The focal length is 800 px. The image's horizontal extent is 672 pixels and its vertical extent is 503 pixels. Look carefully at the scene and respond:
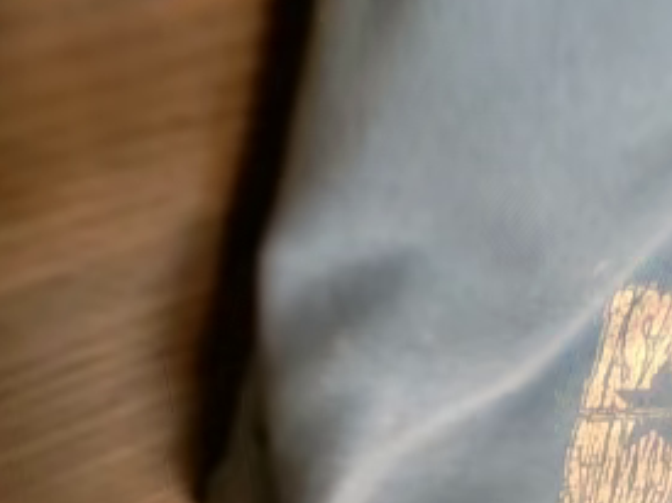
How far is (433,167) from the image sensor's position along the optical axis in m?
0.125

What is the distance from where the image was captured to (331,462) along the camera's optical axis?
13.9 centimetres

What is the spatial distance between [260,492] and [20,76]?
3.32 inches

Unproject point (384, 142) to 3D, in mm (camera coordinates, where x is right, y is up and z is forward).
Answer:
(7, 16, 121)

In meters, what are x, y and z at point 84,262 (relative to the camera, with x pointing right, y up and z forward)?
(-0.039, -0.002, 0.122)

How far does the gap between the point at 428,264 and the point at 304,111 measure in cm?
3.3

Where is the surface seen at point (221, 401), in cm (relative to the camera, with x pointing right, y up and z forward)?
(-2.1, -2.8, 14.7)

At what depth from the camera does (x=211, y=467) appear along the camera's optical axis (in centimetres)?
15.3

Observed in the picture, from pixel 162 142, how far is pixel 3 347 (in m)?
0.041

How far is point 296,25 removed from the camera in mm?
120

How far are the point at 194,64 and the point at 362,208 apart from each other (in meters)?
0.033

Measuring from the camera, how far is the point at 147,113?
4.58 inches

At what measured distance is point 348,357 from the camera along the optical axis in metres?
0.134

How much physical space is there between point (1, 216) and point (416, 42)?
0.064m

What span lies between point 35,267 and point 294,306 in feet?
0.133

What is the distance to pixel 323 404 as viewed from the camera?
13.6 cm

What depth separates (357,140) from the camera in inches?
4.70

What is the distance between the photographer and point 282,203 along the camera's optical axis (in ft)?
0.412
